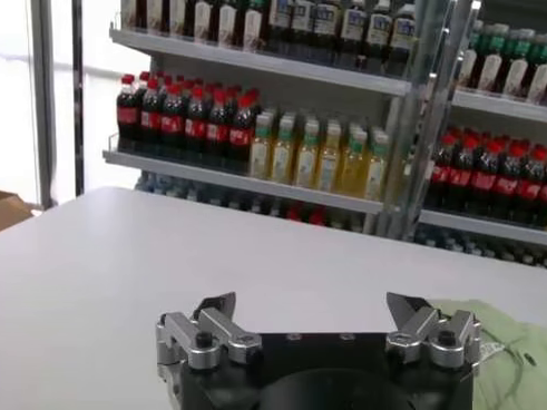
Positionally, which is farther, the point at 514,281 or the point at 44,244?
the point at 514,281

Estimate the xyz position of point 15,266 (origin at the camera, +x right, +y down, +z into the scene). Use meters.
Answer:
(-0.287, 0.069, 0.419)

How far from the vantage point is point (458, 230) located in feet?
4.35

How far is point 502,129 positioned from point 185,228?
4.210ft

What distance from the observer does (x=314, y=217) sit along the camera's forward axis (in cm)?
122.5

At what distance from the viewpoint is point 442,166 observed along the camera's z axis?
107.3 centimetres

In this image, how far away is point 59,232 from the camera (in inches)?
19.96

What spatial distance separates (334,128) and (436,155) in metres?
0.30

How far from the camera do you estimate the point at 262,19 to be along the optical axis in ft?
3.46

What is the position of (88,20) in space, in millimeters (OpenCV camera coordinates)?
(-838, -836, 1709)

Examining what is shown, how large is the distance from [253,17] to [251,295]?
0.88 m

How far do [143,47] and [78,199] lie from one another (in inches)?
26.09

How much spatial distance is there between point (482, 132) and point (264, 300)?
1228 millimetres

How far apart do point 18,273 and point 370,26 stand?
1008 millimetres

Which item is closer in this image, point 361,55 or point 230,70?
point 361,55

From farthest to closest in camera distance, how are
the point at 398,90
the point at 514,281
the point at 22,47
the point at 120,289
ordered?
1. the point at 22,47
2. the point at 398,90
3. the point at 514,281
4. the point at 120,289

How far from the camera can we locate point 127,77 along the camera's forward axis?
1134mm

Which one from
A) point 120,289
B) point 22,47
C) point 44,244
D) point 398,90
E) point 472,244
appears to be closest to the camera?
point 120,289

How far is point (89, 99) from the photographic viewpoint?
1839 mm

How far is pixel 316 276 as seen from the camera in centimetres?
49.8

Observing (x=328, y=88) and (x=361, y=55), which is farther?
(x=328, y=88)

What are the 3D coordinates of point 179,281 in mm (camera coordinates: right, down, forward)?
(-112, 91, 444)

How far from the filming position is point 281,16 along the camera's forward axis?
1043mm
